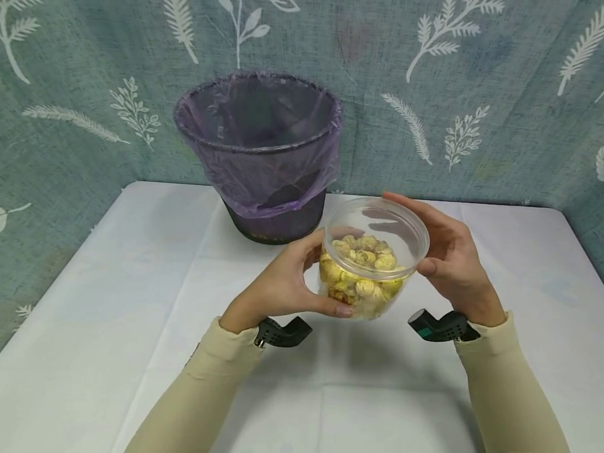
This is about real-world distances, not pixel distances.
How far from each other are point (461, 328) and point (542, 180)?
0.509 m

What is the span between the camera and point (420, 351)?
46.8 cm

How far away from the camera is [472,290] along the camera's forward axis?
29.1 centimetres

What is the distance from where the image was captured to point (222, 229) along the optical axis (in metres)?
0.641

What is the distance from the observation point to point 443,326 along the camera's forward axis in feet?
1.041

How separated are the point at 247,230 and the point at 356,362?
0.322 metres

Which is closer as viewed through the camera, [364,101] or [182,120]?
[182,120]

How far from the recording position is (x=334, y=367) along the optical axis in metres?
0.456

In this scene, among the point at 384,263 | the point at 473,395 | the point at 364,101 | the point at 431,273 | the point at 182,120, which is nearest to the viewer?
the point at 431,273

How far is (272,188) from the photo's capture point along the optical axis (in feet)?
1.492

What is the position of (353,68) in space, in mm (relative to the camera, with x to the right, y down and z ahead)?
(89, -302, 515)

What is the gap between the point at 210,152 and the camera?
15.87 inches

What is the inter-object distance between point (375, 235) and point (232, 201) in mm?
243

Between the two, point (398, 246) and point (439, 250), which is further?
point (398, 246)

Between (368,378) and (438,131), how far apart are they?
504 millimetres

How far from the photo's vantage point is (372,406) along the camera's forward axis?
1.388 ft

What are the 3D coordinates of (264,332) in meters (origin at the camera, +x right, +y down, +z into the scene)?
(-0.042, 0.133, 0.354)

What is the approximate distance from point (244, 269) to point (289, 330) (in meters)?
0.240

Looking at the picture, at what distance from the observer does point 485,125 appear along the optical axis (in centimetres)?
53.8

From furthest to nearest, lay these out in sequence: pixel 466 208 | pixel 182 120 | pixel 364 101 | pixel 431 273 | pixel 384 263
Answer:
pixel 466 208 > pixel 364 101 > pixel 182 120 > pixel 384 263 > pixel 431 273

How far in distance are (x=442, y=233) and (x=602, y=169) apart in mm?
508

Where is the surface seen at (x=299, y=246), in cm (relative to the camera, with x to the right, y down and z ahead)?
(-0.2, 2.4, 34.3)

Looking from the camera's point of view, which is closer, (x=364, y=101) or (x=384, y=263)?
(x=384, y=263)
